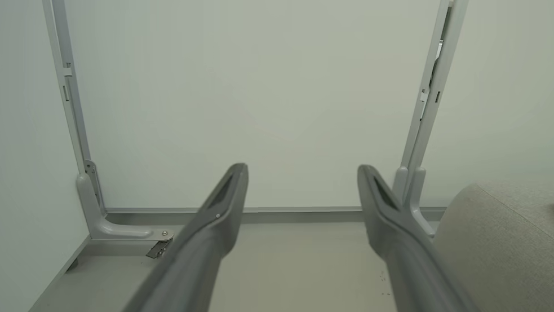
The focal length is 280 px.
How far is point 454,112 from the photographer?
0.85 m

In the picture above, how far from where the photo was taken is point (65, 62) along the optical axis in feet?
2.22

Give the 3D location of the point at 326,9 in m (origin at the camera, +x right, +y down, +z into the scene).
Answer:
(0.128, -0.377, 0.705)

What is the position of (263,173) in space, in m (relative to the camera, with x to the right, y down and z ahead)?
(-0.041, 0.054, 0.870)

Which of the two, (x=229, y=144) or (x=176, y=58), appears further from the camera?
(x=229, y=144)

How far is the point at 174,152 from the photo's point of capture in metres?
0.82

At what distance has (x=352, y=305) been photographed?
2.221 feet

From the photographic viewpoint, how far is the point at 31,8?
512 mm

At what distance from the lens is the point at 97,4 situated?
65.5 cm

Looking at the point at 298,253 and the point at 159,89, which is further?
the point at 298,253

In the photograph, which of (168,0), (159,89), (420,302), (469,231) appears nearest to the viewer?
(420,302)

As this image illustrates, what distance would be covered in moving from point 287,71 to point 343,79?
163 millimetres

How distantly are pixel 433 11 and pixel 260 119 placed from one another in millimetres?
562

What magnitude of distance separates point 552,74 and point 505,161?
0.32 m

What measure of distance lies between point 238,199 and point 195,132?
0.74m

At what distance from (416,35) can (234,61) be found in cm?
51.0

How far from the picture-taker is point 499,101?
0.84m

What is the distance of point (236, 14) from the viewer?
2.271 feet

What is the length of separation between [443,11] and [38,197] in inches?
42.01

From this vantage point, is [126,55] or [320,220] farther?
[320,220]

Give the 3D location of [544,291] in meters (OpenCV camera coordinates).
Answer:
(0.445, 0.227, 0.412)

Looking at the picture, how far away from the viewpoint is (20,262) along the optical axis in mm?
511

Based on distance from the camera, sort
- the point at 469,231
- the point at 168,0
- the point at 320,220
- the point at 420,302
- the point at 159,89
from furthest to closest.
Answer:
the point at 320,220 → the point at 159,89 → the point at 168,0 → the point at 469,231 → the point at 420,302
